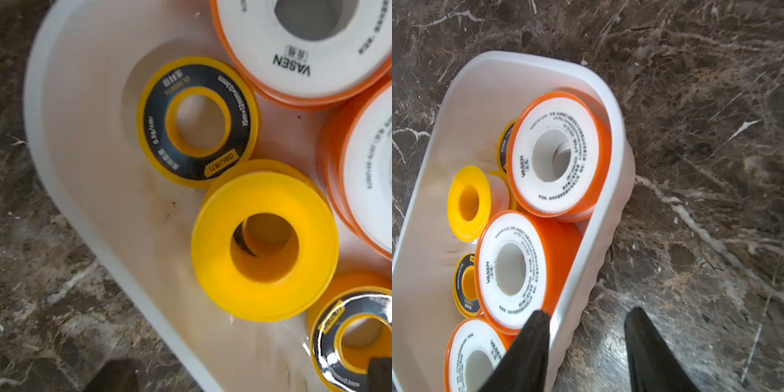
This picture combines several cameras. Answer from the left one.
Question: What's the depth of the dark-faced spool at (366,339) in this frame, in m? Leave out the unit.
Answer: 0.188

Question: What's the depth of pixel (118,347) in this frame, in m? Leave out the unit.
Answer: 0.225

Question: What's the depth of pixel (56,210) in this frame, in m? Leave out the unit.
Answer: 0.213

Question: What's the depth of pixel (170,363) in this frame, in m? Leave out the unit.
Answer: 0.223

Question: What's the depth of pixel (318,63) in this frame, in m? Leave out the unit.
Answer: 0.128

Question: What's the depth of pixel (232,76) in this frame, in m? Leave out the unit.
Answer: 0.162

